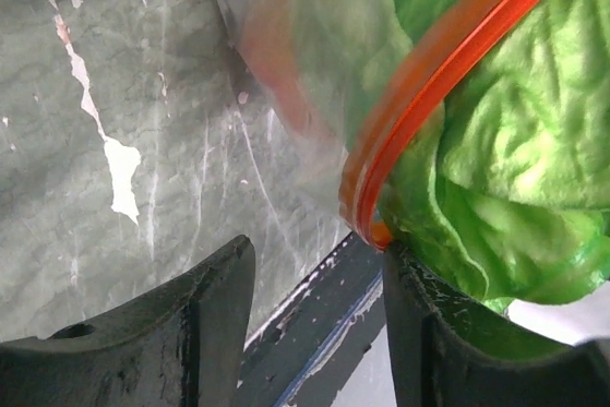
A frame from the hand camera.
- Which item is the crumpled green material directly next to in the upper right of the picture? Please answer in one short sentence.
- The crumpled green material is next to the orange strip of a clear plastic bag.
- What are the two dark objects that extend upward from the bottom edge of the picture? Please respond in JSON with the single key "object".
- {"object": "gripper fingers"}
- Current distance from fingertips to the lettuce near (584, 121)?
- 0.083 meters away.
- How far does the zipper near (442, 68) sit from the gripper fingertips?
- It measures 0.067 meters.
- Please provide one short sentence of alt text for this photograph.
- A dark two-fingered gripper is near a clear bag with an orange strip and crumpled green, leaf-like material, above a scuffed grey surface.
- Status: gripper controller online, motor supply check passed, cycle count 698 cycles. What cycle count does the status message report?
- 698 cycles
